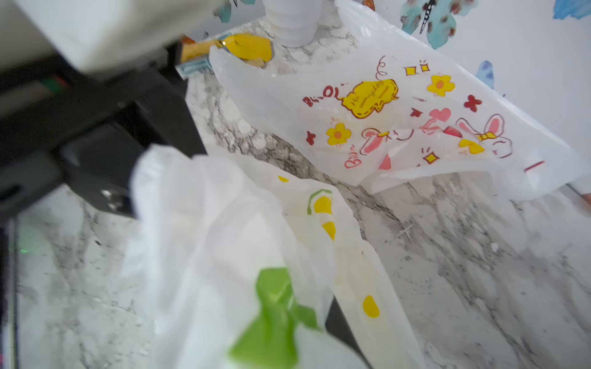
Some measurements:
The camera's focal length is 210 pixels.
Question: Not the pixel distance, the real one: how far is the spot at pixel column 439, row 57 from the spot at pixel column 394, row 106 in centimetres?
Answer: About 15 cm

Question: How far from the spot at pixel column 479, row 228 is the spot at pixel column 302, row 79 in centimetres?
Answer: About 31 cm

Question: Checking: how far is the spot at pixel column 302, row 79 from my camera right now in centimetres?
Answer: About 31 cm

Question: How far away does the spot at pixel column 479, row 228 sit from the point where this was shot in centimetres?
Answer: About 28 cm

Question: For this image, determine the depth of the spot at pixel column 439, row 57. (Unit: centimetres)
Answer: About 33 cm

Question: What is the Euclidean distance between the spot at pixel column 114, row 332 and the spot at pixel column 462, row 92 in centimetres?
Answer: About 54 cm

